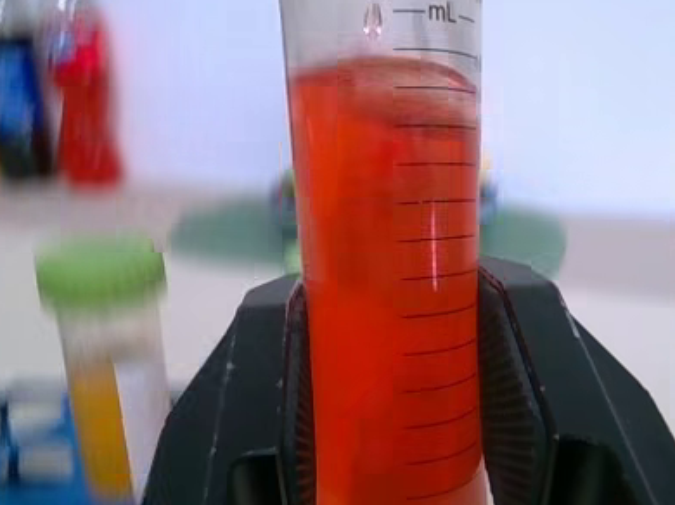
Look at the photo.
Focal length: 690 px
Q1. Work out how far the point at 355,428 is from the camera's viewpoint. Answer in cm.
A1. 9.1 cm.

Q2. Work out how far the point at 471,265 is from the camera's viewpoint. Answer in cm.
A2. 9.2 cm.

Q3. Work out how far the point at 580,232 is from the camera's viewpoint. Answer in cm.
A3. 57.6 cm.

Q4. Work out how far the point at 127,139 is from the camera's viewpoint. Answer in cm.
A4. 77.5 cm.

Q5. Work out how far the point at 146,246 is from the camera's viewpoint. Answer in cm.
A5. 19.8 cm.

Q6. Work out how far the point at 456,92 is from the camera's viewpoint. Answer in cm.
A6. 8.5 cm.

